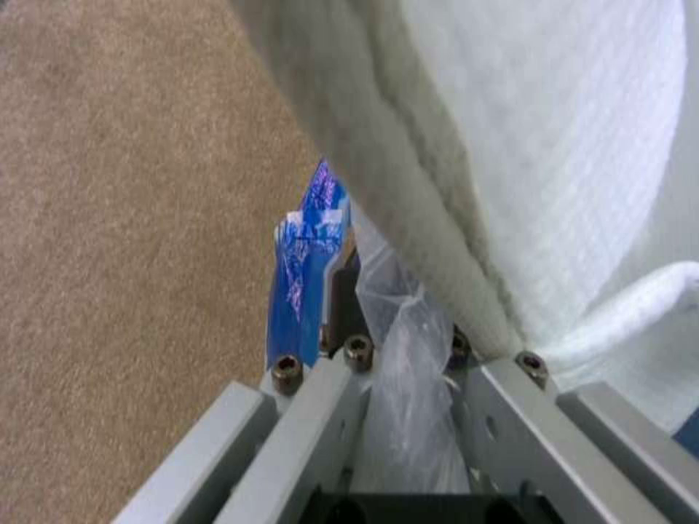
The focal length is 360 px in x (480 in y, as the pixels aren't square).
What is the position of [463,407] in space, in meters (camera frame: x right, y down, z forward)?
(0.032, 0.030, 0.097)

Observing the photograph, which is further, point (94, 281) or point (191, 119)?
point (191, 119)

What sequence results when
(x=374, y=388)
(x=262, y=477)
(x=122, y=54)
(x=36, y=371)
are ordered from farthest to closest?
1. (x=122, y=54)
2. (x=36, y=371)
3. (x=374, y=388)
4. (x=262, y=477)

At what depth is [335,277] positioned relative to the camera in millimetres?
123

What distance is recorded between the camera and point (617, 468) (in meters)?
0.068

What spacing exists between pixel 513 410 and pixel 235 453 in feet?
0.194

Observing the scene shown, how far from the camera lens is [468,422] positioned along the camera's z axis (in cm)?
9.5

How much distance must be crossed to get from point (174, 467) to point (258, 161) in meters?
0.369

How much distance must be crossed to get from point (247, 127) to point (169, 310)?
18.0 centimetres

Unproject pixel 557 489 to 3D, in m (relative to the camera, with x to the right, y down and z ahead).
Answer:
(0.039, 0.032, 0.064)

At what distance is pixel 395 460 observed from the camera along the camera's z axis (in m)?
0.091

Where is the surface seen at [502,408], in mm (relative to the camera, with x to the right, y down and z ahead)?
(35, 25, 79)

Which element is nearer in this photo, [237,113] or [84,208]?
[84,208]

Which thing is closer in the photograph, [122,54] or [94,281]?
[94,281]

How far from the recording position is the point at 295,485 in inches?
2.43

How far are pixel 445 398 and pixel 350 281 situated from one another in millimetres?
43

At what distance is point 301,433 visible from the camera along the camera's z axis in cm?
7.2

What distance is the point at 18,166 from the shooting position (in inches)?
13.98

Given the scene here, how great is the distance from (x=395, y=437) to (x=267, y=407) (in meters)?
0.034

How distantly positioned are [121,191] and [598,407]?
42.2 cm

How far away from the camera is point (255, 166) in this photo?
40.5cm

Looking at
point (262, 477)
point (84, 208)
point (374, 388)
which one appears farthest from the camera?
point (84, 208)

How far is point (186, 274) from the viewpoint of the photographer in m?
0.358
